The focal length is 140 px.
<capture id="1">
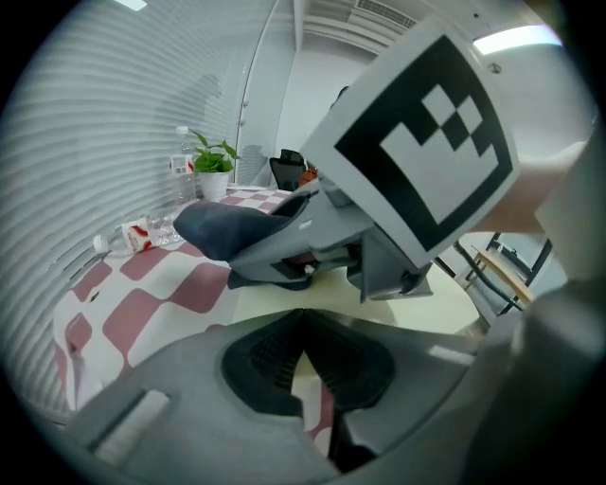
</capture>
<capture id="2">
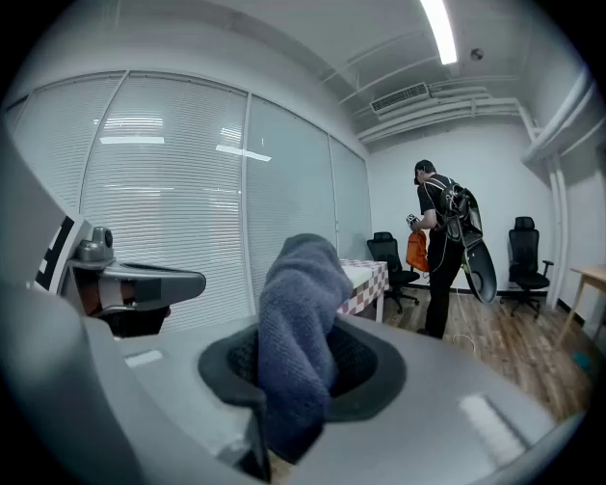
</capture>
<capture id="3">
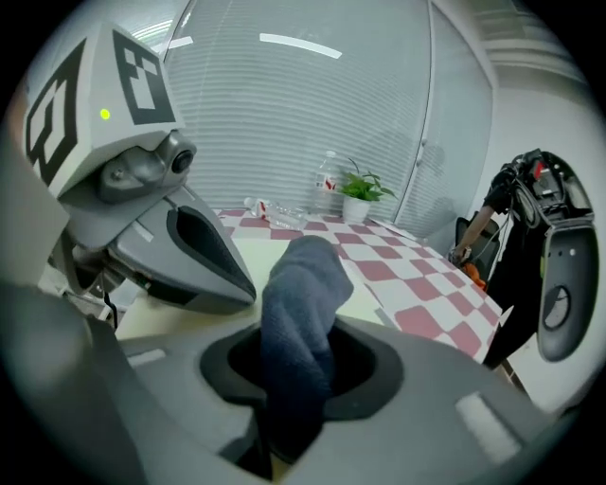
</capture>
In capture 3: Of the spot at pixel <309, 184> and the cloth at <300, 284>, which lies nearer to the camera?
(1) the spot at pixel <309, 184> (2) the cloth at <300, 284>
(2)
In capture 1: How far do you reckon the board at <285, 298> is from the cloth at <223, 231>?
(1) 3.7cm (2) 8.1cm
(2)
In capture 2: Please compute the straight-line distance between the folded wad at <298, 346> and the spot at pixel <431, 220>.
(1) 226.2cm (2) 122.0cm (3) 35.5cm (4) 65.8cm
(2)
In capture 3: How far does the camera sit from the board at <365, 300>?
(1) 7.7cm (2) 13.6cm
(2)
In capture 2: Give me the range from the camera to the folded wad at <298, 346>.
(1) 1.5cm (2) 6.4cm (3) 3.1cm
(2)
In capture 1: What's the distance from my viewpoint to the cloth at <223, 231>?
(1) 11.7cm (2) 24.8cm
(1)
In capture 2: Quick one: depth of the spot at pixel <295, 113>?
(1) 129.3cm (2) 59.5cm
(1)
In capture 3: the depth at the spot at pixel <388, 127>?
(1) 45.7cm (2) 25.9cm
(1)
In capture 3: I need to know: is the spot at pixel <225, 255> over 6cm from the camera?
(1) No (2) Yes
(2)
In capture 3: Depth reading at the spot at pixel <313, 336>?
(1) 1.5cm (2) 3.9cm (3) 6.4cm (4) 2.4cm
(3)
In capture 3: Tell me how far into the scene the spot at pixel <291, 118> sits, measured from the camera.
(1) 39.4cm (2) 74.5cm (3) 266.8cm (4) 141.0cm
(1)
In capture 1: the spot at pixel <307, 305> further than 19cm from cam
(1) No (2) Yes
(1)
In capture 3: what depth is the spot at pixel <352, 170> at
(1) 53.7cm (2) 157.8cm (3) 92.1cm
(1)
